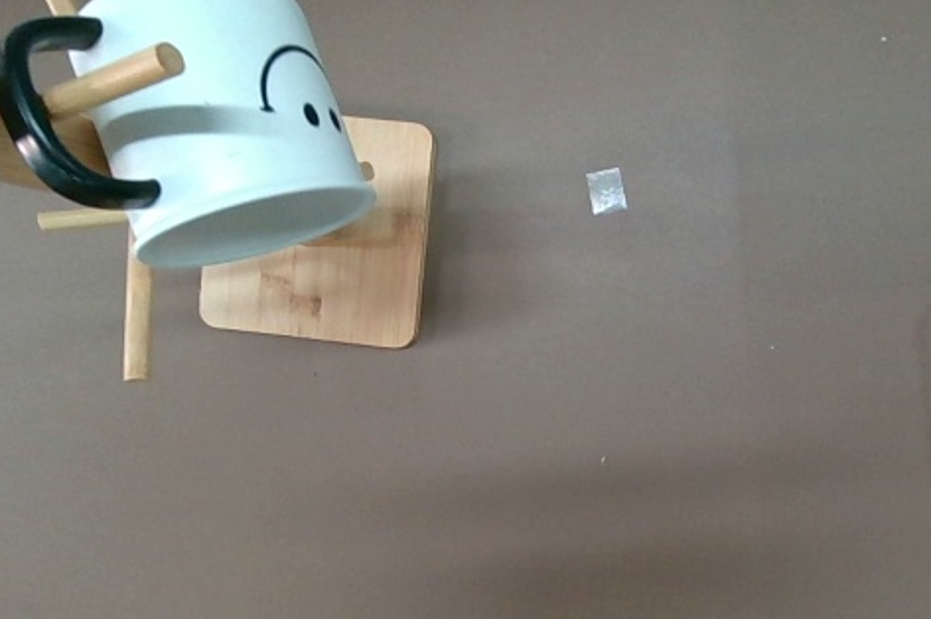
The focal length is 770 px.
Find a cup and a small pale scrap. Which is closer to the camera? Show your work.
Cup: at (231, 156), depth ≈ 25.6 cm
Small pale scrap: at (608, 196), depth ≈ 53.9 cm
Compare the depths: 25.6 < 53.9
Answer: cup
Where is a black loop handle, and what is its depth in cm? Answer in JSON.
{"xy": [24, 115], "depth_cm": 22.4}
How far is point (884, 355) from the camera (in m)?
0.538
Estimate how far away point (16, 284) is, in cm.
56.7
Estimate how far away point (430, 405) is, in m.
0.557
